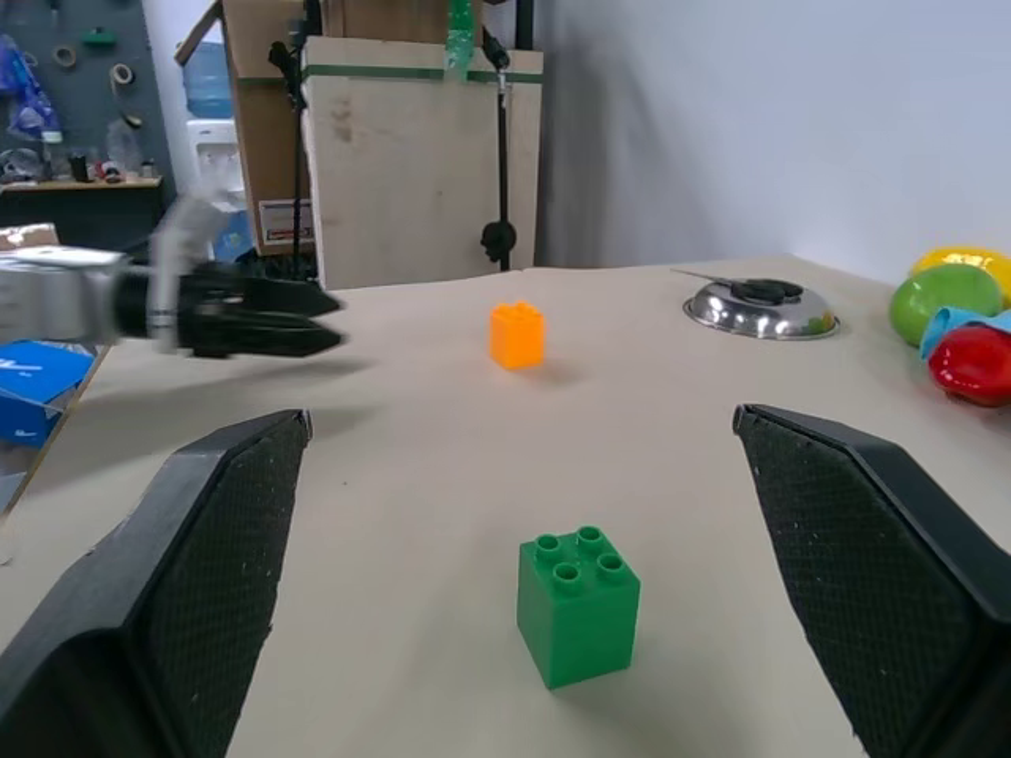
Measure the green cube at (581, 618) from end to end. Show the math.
Real span ~ 5.0 cm
Edges: (561, 535), (596, 675)
Apparent span = sqrt((596 - 561)**2 + (675 - 535)**2) = 144 px
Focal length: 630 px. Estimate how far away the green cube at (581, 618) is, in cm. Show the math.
Depth = focal length * real span / apparent span = 630 * 5.0 / 144 = 21.9 cm
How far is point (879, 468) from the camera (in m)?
0.072
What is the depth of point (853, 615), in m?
0.072
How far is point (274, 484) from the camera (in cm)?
8.8
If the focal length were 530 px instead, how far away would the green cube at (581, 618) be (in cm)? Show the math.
Depth = focal length * real span / apparent span = 530 * 5.0 / 144 = 18.4 cm
